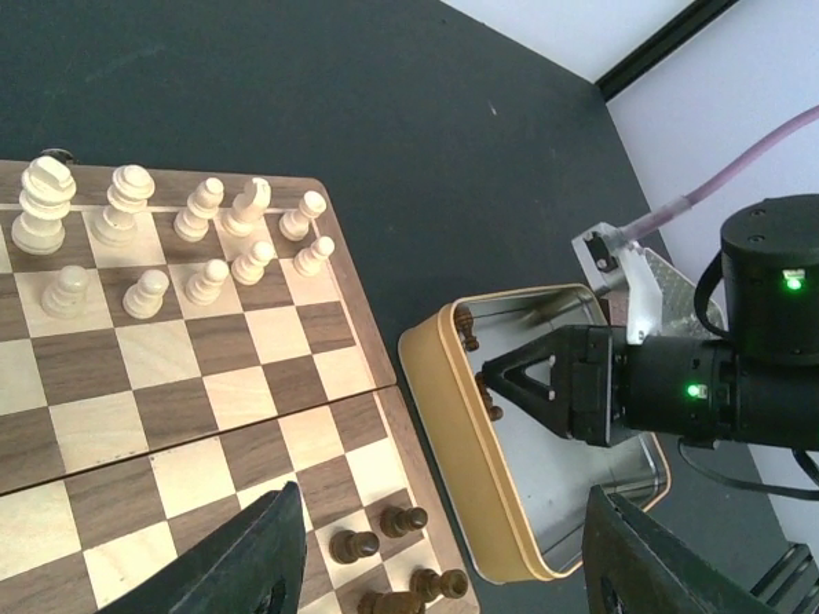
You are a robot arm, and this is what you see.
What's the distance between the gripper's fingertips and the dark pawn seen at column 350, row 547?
7.1 in
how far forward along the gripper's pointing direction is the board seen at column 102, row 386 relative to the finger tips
4.8 in
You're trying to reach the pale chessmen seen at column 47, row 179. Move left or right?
left
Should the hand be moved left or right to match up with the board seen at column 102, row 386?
left
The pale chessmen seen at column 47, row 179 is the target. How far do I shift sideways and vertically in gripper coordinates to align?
5.8 in to the left, 1.5 in up
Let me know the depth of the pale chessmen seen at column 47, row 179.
7.7 in
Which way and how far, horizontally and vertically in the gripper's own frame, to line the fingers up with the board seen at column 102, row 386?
5.8 in to the left, 1.8 in down
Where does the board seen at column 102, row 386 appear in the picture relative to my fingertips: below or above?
above
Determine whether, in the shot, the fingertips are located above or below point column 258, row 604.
above
